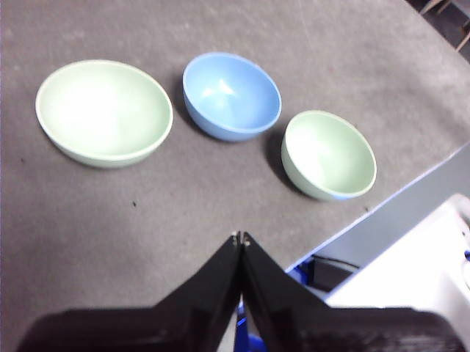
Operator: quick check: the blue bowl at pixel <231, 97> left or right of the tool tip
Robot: left
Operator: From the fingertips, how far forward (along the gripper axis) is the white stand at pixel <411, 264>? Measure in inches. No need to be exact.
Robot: 12 inches
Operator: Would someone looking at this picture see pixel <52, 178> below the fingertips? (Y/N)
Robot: N
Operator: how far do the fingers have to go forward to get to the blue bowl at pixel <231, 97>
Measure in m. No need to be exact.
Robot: 0.40 meters
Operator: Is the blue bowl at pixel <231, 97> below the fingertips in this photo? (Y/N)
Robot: N
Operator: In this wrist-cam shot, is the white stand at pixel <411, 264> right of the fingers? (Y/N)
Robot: Y
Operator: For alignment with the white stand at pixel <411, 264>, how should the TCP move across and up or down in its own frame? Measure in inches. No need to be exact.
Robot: right 10 inches, then down 9 inches
